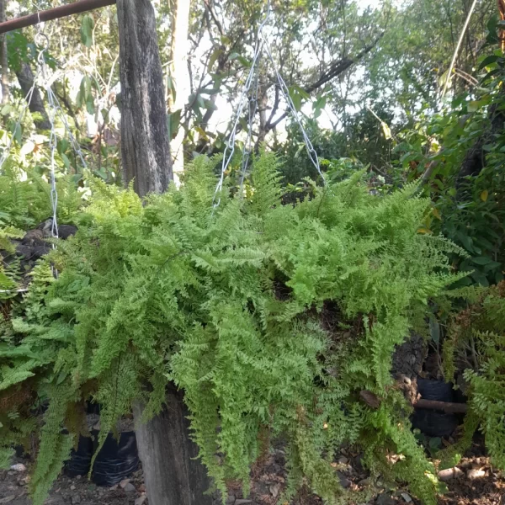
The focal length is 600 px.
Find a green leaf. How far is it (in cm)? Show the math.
Location: (87, 30)
Edge pixels: (87, 14), (87, 46)
Size in the image = 46 − 14 = 32 px
Actual size ≈ 12.1 cm
Depth = focal length × actual size ÷ size in the image = 600 × 12.1 ÷ 32 = 226.9 cm
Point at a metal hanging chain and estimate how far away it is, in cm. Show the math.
Location: (294, 109)
Edge pixels: (262, 34), (324, 183)
Size in the image = √((324 − 262)² + (183 − 34)²) = 161 px
Actual size ≈ 39.5 cm
Depth = focal length × actual size ÷ size in the image = 600 × 39.5 ÷ 161 = 147.2 cm
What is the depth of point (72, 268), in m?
1.244
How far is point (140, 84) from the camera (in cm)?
172.9
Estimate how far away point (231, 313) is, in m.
1.113
